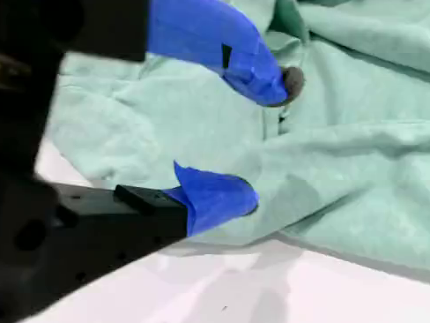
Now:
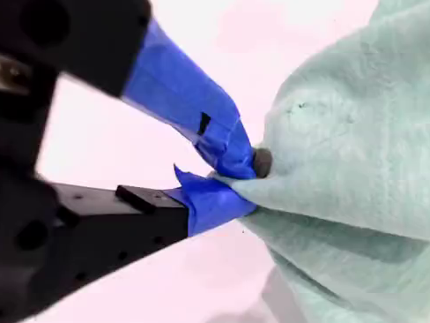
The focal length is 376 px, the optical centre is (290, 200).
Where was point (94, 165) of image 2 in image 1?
out of view
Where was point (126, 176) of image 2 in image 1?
out of view
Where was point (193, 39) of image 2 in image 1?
out of view
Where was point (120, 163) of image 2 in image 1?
out of view
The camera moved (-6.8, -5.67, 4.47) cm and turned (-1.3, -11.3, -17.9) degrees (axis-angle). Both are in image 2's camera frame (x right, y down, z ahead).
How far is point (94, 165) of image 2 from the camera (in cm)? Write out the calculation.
Match in image 1: out of view, so can't triangulate
Estimated depth ≈ 31.4 cm
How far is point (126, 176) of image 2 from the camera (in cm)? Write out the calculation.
Match in image 1: out of view, so can't triangulate
Estimated depth ≈ 29.1 cm
